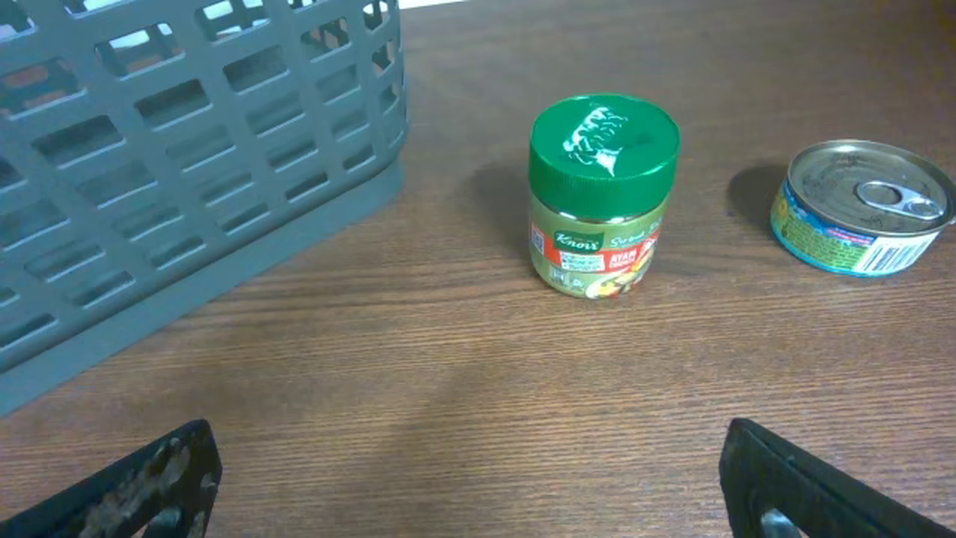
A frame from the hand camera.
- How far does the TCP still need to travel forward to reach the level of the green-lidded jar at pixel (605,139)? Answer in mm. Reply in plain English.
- Looking down the gripper's axis, the fingertips are behind the green-lidded jar at pixel (605,139) by 149mm.
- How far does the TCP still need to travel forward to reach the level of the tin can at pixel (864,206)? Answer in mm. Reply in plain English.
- Looking down the gripper's axis, the fingertips are behind the tin can at pixel (864,206) by 166mm.
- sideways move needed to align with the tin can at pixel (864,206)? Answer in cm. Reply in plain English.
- The arm's lateral step to align the jaws with the tin can at pixel (864,206) is 19.9cm right.
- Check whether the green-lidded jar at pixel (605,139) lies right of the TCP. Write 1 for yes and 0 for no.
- 1
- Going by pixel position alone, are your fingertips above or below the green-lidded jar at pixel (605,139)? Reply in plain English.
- The fingertips appear below the green-lidded jar at pixel (605,139) in the picture.
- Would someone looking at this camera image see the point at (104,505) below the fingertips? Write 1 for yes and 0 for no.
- 1.
